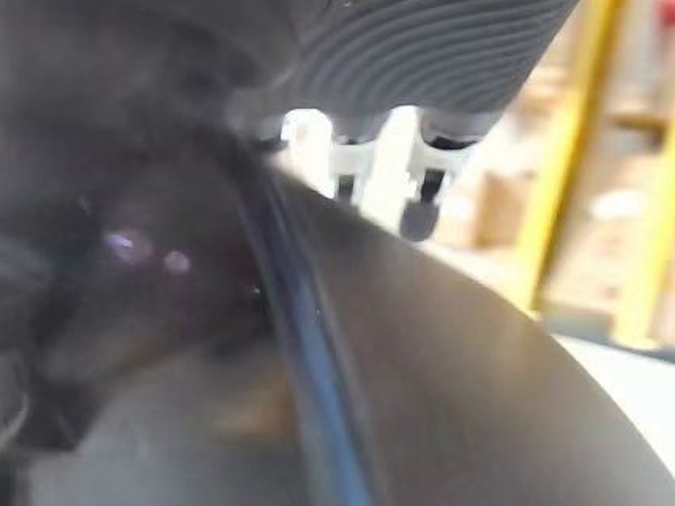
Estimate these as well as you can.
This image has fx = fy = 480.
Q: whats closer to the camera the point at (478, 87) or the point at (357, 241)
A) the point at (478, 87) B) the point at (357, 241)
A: B)
